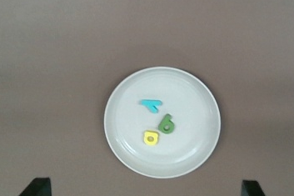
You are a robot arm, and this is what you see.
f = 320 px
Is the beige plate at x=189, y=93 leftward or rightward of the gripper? right
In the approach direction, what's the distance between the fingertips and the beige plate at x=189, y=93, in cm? 39.1
